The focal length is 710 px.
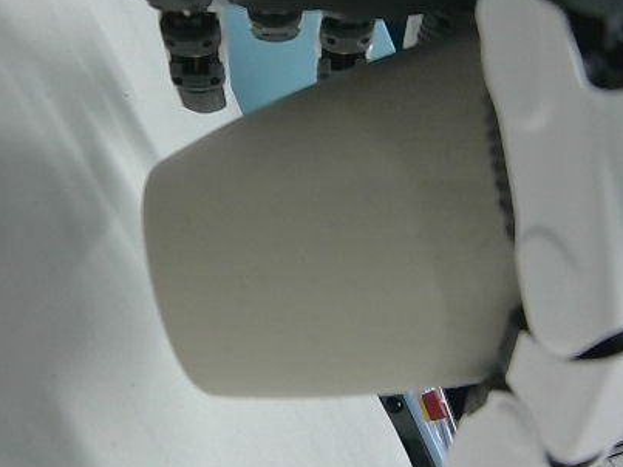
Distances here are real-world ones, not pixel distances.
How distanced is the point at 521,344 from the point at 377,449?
46.6 centimetres

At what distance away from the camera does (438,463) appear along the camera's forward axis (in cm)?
71.2

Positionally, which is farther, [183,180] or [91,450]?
[91,450]

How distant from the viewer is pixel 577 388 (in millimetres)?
91

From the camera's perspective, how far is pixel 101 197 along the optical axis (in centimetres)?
23.4

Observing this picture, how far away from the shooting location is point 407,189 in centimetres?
10.8

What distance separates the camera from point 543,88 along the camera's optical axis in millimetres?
79

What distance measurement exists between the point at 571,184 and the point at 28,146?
0.162 m

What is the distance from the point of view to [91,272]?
0.209m

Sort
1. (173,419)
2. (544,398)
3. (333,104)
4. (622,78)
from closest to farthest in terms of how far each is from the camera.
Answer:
(622,78)
(544,398)
(333,104)
(173,419)

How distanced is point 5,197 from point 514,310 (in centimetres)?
13.2

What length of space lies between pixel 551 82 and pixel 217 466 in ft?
0.664

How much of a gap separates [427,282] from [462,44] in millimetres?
38

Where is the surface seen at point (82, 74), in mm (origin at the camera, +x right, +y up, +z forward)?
(-84, 58, 255)

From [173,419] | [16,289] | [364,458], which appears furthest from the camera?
[364,458]

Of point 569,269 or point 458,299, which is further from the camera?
point 458,299

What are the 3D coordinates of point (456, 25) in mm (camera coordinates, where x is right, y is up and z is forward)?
(24, 34, 117)

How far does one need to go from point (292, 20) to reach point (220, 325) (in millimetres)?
85

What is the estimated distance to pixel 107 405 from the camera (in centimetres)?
19.1

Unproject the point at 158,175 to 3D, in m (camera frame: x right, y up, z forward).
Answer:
(-0.028, 0.011, 0.131)

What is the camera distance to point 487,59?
8.5 cm

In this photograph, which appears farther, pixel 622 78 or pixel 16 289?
pixel 16 289

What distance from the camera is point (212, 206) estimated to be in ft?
0.395
